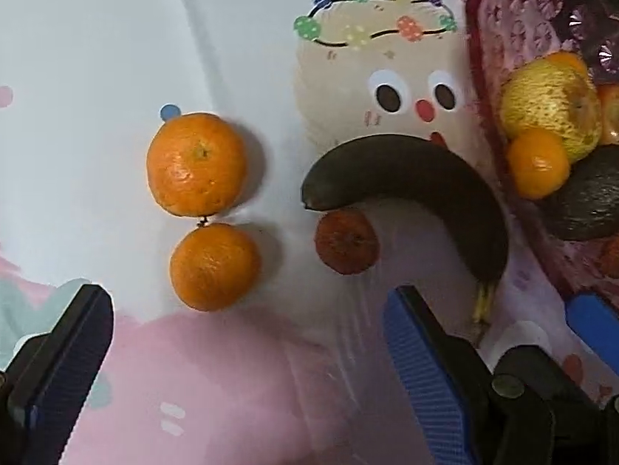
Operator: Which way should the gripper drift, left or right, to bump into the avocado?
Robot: Right
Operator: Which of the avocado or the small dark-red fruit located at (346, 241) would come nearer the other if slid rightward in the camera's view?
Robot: The small dark-red fruit
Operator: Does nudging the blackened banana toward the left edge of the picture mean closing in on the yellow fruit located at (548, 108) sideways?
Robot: No
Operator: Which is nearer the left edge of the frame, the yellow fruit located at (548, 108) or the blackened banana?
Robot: The blackened banana
